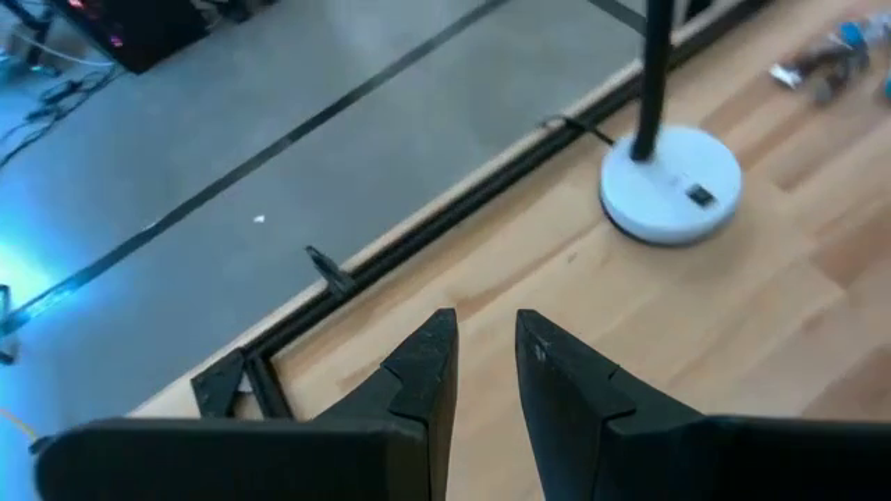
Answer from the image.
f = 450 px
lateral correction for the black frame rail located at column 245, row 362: Left
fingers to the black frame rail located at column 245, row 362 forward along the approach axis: 0.299 m
